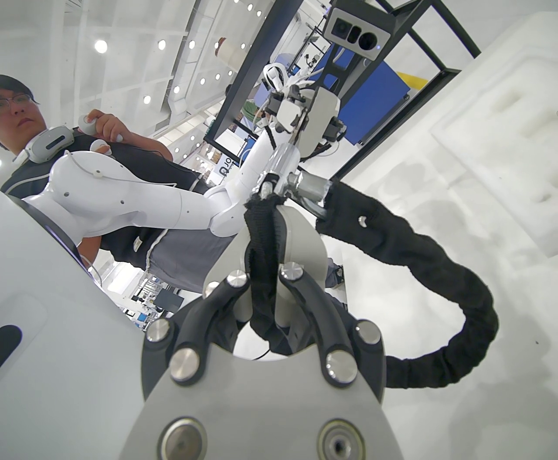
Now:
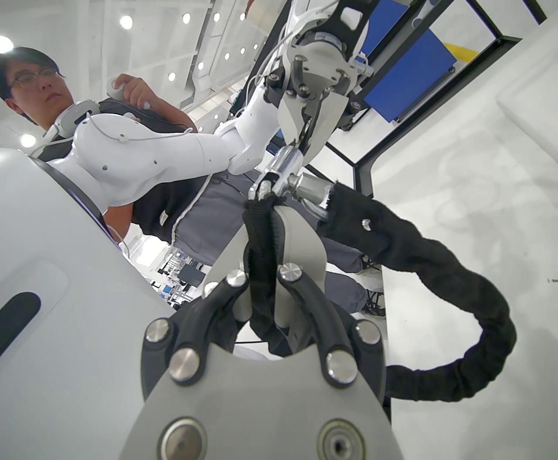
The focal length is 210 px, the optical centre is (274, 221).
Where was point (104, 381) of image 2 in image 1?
[82, 408]
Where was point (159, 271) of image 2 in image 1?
[133, 298]
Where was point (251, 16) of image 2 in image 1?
[221, 54]
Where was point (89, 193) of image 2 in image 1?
[64, 227]
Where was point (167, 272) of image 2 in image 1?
[141, 299]
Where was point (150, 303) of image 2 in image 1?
[128, 333]
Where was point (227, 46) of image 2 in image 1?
[203, 72]
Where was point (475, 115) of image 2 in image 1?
[419, 143]
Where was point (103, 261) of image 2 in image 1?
[79, 293]
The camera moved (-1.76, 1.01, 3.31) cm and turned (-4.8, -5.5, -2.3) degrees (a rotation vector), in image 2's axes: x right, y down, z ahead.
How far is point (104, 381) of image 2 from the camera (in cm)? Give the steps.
Same point in image 1: (82, 408)
Lens distortion: too large to triangulate
Depth ~ 19.2 cm
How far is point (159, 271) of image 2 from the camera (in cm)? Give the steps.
Same point in image 1: (133, 298)
Lens distortion: small
With the camera's turn undone = (133, 298) rotated by (4.8, 5.5, 2.3) degrees = (161, 270)
Disparity in x = 161 - 159 = 2 px, too small to triangulate
Depth ~ 391.9 cm
